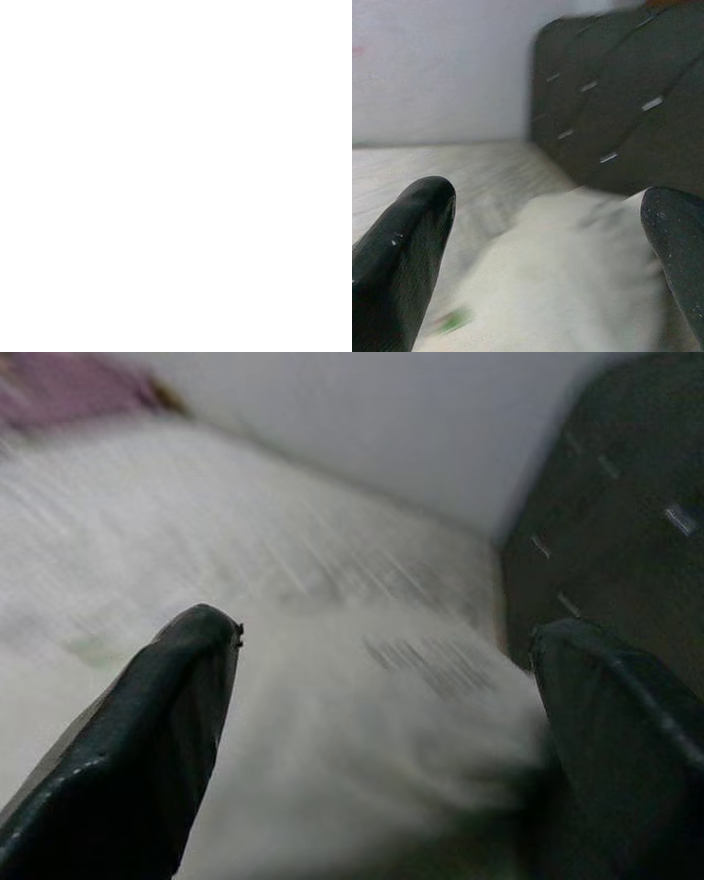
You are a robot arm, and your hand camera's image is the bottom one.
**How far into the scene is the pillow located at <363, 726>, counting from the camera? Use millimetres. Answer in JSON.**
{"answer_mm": 363}

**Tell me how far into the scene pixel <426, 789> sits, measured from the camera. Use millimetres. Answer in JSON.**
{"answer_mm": 354}

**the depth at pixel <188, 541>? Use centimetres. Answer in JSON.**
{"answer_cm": 84.3}

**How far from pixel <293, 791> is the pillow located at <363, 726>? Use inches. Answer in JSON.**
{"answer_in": 3.2}

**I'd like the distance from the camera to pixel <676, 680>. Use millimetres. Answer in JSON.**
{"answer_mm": 70}

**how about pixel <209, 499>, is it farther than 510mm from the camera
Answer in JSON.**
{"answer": true}

